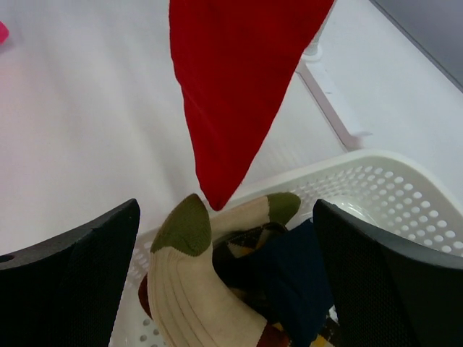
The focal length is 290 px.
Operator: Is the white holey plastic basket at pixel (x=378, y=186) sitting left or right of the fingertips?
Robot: right
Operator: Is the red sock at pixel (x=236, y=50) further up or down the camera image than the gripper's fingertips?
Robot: Up.
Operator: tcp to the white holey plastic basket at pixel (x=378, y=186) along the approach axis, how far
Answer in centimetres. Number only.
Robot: 11
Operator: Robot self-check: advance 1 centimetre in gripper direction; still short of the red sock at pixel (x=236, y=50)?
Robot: Yes.
